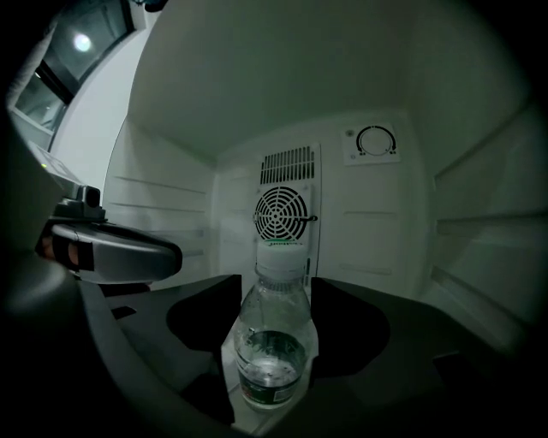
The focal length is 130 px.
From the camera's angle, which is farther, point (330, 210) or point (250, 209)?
point (250, 209)

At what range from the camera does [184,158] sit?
0.20m

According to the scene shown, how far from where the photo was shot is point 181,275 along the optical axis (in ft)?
0.66

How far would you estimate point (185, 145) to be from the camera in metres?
0.20

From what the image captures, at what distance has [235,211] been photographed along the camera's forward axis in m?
0.21

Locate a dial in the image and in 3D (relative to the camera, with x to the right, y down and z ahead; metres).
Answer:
(374, 142), at (0.114, -0.083, 0.114)

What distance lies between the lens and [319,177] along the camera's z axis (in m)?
0.15

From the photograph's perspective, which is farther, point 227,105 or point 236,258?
point 236,258

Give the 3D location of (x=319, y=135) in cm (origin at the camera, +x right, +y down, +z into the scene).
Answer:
(5.9, -10.4, 14.8)

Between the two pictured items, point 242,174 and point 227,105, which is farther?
point 242,174

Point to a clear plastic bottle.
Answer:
(270,351)

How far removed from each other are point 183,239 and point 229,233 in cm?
8.9

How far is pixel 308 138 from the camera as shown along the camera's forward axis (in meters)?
0.16

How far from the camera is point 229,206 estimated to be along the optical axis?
22.3 centimetres

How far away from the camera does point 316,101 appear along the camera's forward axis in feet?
0.39

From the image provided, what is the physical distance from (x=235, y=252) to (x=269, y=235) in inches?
3.33

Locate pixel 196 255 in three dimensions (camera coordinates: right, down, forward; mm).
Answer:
(-153, 78, 230)

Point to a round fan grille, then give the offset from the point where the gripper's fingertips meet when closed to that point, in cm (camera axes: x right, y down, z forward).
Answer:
(286, 213), offset (2.2, -5.6, 4.6)

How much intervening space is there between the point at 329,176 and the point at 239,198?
142 millimetres

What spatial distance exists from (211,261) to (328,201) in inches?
9.77
